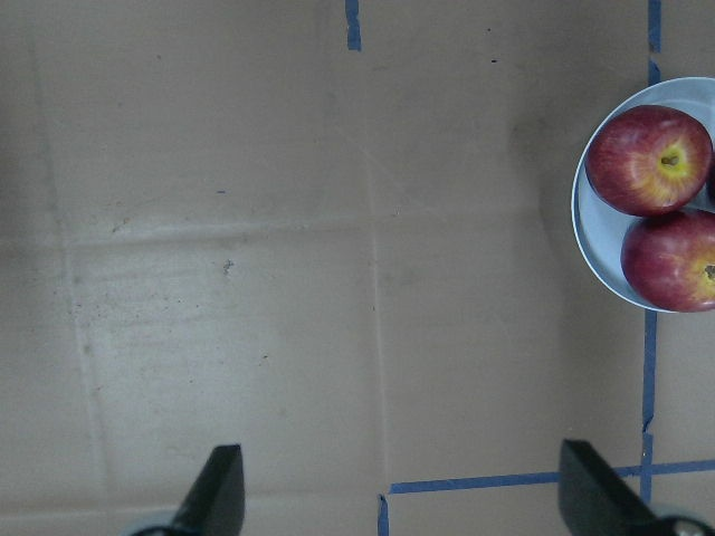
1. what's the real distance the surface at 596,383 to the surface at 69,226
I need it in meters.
The surface at 596,383 and the surface at 69,226 sit about 0.458 meters from each other.
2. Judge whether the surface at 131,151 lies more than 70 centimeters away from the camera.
no
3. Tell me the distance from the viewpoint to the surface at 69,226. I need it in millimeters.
The surface at 69,226 is at a depth of 416 millimeters.
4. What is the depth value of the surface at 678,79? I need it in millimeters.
The surface at 678,79 has a depth from the camera of 389 millimeters.
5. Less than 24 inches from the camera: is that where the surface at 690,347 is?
yes
